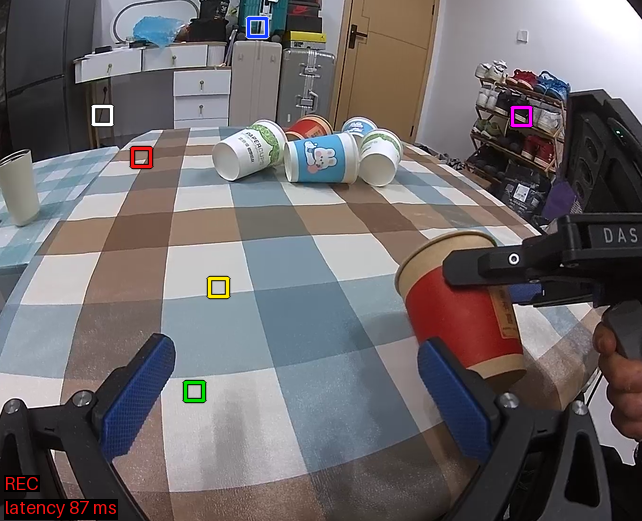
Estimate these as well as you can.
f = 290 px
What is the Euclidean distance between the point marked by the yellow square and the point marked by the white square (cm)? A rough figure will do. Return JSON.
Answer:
{"estimate_cm": 226}
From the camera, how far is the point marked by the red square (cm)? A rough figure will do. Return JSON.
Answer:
{"estimate_cm": 39}
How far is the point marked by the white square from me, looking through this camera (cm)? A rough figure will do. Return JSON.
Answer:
{"estimate_cm": 148}
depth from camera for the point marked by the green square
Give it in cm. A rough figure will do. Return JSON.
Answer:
{"estimate_cm": 13}
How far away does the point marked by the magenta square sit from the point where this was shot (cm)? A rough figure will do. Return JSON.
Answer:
{"estimate_cm": 134}
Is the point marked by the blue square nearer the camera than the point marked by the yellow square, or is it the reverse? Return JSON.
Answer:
{"estimate": "point marked by the yellow square"}
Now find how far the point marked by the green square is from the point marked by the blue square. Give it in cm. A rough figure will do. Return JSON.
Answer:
{"estimate_cm": 190}
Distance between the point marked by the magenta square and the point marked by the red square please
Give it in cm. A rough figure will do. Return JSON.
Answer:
{"estimate_cm": 197}
